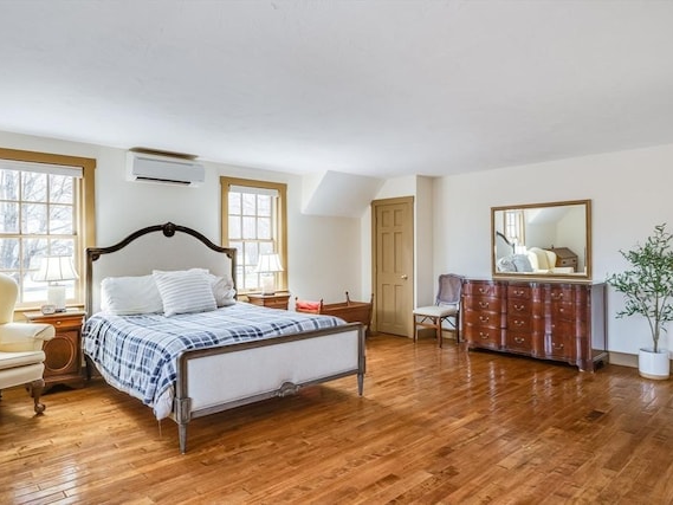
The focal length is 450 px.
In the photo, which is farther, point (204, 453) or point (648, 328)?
point (648, 328)

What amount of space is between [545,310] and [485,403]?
178 cm

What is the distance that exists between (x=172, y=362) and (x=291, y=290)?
332cm

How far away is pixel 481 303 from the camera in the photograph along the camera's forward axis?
545cm

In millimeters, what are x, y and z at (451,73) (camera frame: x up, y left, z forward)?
(1071, -688, 2698)

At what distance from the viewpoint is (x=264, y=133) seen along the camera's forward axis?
13.3 ft

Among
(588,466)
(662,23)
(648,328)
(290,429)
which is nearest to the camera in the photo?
(662,23)

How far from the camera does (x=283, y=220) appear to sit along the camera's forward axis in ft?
19.9

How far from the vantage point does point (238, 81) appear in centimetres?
281

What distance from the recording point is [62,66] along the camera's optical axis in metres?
2.57

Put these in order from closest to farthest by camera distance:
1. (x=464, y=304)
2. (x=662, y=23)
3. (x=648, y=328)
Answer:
(x=662, y=23)
(x=648, y=328)
(x=464, y=304)

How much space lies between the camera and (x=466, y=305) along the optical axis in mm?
5595

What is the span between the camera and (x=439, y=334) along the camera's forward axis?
230 inches

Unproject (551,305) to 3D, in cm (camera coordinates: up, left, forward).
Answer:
(-57, -232, 485)

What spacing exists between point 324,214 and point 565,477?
15.4ft

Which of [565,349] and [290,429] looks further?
[565,349]

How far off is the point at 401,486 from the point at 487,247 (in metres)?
4.15

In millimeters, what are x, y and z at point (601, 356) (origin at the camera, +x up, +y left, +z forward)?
(-1101, -2803, 4758)

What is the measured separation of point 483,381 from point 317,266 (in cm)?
294

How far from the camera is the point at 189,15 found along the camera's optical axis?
2.03 meters

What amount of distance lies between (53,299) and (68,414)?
3.73ft

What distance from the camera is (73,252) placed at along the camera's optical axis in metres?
4.53

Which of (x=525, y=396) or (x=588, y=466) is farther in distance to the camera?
(x=525, y=396)
